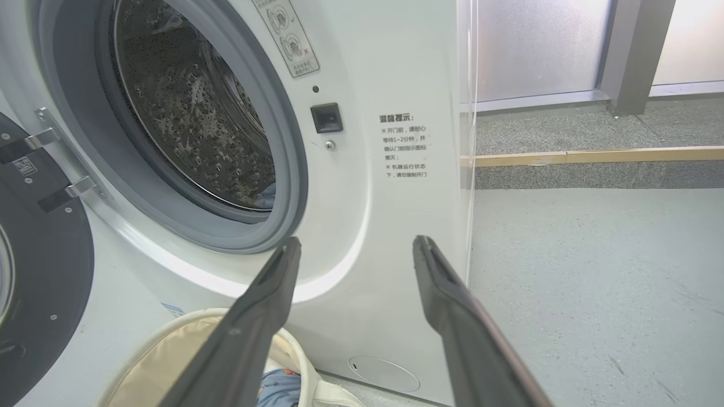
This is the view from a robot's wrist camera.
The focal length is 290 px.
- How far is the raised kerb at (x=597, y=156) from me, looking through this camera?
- 75.7 cm
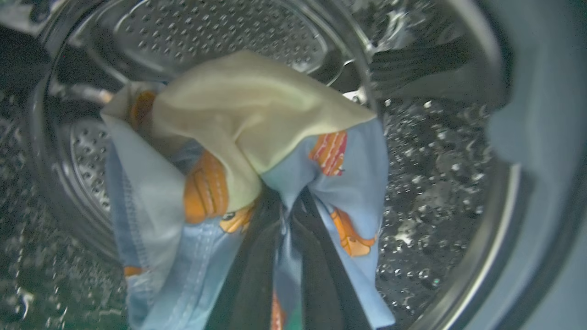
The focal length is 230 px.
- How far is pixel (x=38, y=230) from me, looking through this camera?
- 23.8 cm
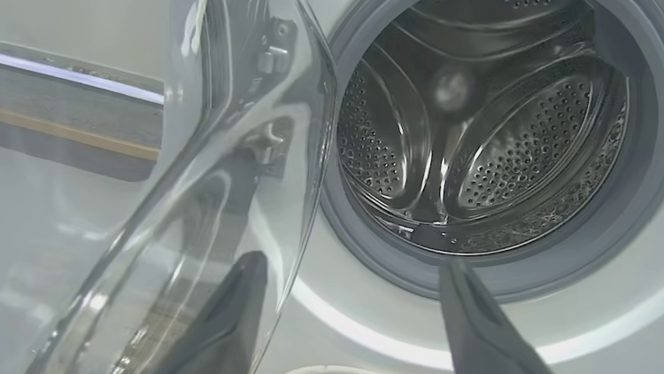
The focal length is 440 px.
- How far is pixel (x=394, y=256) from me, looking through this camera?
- 45.8 cm
